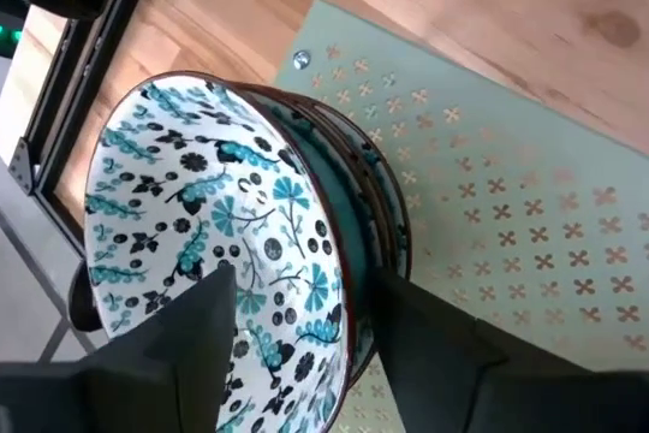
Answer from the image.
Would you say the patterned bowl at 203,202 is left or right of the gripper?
My answer: left.
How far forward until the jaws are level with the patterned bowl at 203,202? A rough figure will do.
Roughly 6 cm ahead of the tips.
